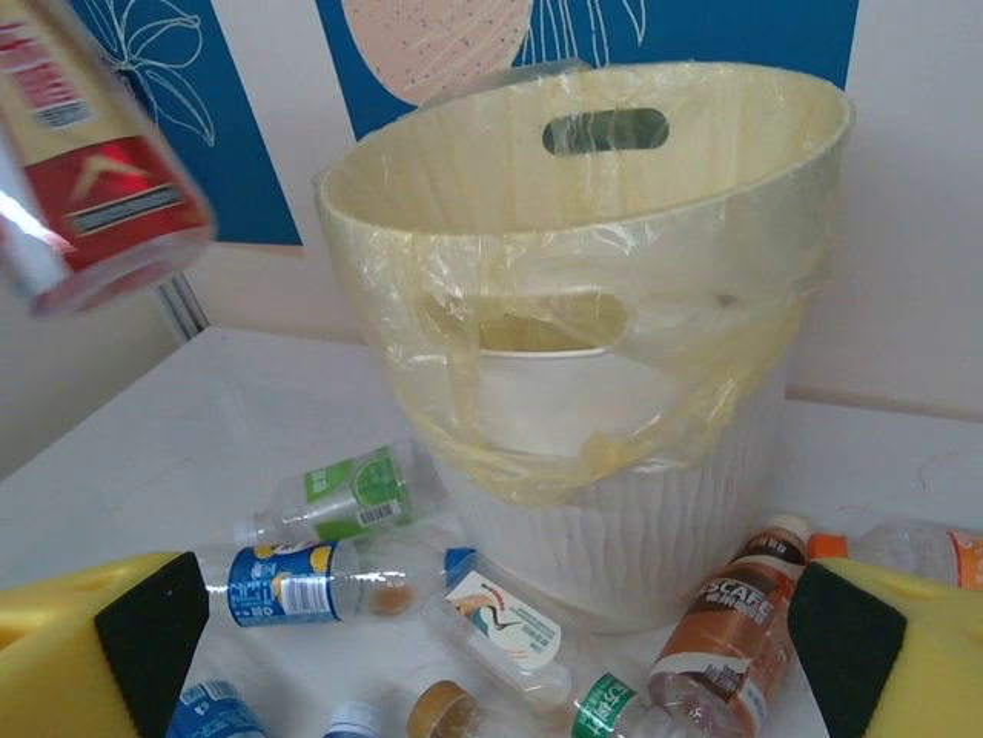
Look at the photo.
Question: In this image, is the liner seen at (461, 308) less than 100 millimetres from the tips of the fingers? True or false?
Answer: false

